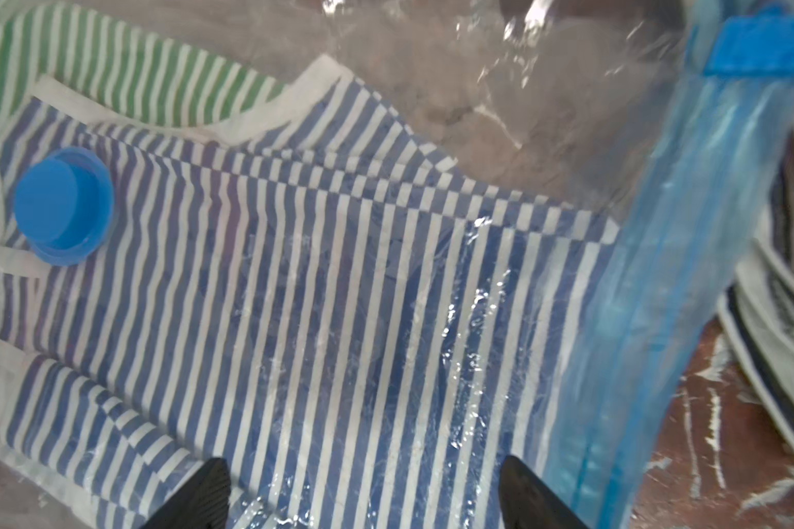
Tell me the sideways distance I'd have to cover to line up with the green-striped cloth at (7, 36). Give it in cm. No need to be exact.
20 centimetres to the left, more or less.
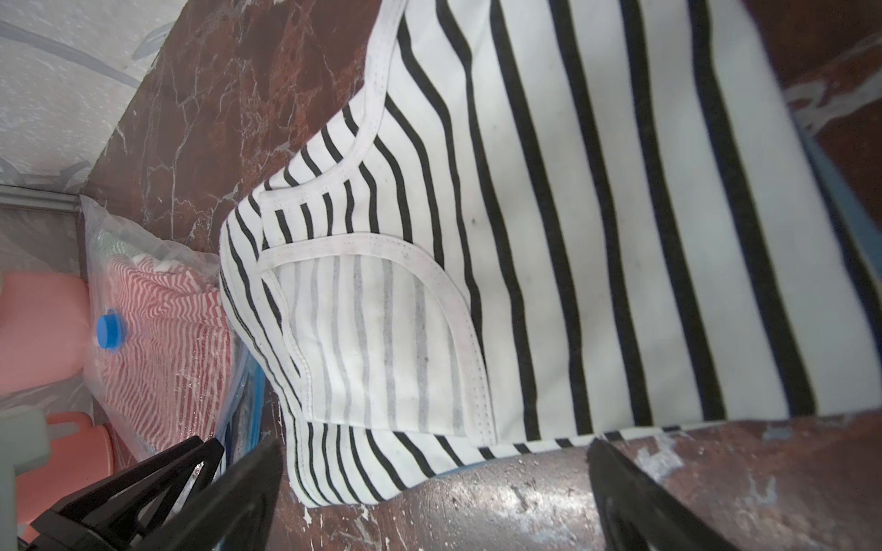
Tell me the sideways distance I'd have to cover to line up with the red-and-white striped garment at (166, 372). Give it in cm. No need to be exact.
28 centimetres to the left, more or less.
